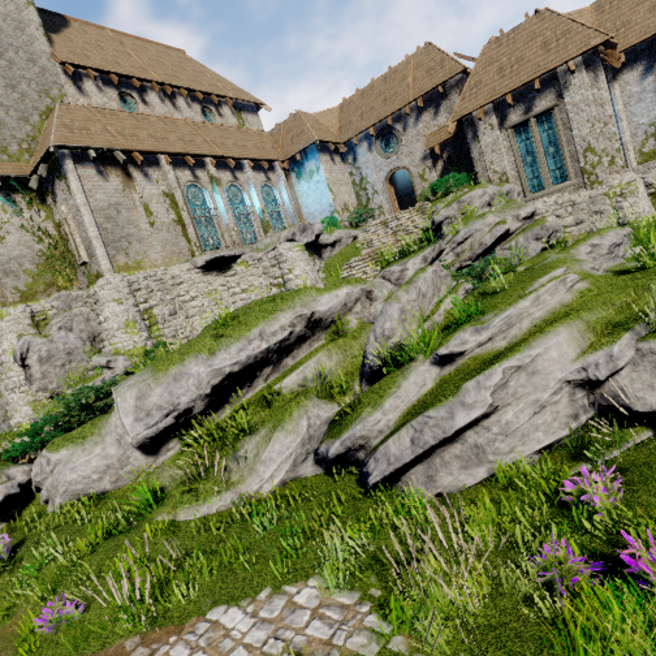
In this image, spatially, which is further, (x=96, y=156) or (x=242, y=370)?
(x=96, y=156)

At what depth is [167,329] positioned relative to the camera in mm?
18918

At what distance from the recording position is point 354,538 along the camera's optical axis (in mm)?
5867

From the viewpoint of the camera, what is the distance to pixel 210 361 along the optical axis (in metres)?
9.66

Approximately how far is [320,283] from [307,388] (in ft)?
36.6

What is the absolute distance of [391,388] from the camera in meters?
7.48

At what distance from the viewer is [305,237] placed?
21.2 m

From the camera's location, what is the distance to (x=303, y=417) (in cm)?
873

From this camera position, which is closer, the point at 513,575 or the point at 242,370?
the point at 513,575

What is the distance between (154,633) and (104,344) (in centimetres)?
1433

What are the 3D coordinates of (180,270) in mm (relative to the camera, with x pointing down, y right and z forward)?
(-2890, -7457, 20663)

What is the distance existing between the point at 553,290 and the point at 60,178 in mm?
20236

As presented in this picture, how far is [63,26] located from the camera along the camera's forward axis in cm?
2430

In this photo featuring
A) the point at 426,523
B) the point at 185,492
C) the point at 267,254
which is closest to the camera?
the point at 426,523

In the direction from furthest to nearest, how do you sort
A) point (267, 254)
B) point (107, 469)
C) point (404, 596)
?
point (267, 254), point (107, 469), point (404, 596)

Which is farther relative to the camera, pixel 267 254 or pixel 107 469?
pixel 267 254

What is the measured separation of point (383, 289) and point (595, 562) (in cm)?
767

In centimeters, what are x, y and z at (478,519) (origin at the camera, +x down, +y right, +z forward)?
(245, 190, 533)

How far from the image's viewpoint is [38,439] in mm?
10424

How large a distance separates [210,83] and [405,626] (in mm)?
34301

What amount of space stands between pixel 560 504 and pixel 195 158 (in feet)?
78.9

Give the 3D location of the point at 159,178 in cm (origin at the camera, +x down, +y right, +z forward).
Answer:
(-769, -878, 2142)

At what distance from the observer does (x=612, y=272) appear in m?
8.08
